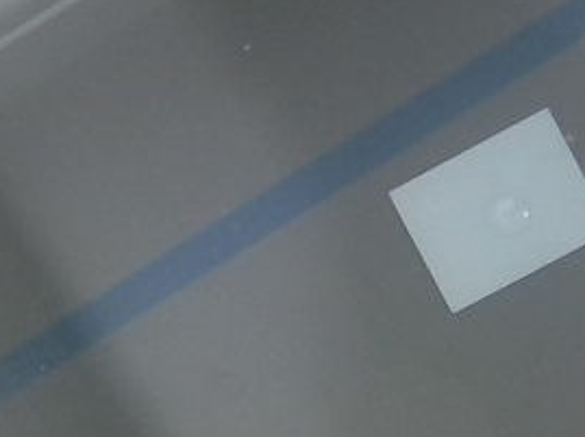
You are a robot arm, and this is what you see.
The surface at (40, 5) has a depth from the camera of 262 mm.
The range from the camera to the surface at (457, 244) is 261 mm.
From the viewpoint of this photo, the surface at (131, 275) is 262 mm away.
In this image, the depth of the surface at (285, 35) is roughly 263 mm.
